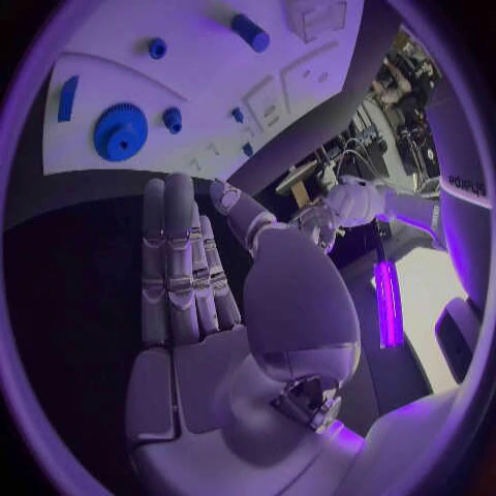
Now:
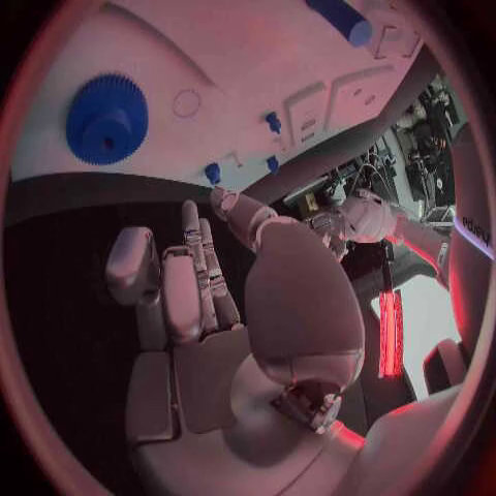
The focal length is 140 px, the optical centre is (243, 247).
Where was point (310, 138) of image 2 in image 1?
[277, 123]
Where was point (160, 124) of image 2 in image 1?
[156, 130]
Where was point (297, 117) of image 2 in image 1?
[257, 107]
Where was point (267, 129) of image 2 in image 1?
[233, 121]
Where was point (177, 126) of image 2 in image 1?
[167, 130]
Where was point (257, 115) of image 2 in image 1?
[225, 113]
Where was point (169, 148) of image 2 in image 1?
[163, 146]
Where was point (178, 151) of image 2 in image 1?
[169, 148]
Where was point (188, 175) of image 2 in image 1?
[178, 166]
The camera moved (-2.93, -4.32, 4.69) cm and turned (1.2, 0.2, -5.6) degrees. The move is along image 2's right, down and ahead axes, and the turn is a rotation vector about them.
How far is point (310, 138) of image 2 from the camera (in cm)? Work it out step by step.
Same point in image 1: (277, 123)
Lens distortion: too large to triangulate
Estimated depth ≈ 21.1 cm
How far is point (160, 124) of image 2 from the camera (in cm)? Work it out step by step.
Same point in image 1: (156, 130)
Lens distortion: too large to triangulate
Estimated depth ≈ 8.9 cm
